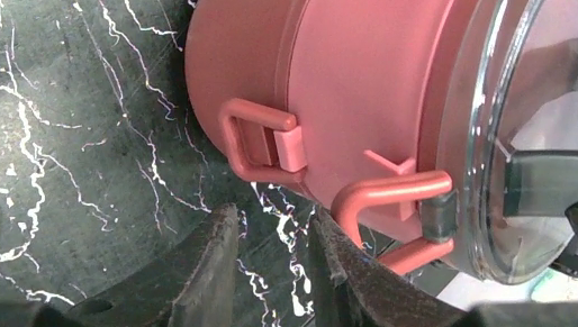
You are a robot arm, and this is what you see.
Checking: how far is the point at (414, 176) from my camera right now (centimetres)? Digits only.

14.5

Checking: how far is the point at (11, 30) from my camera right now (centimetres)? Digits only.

21.0

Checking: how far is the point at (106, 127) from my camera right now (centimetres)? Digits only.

25.2

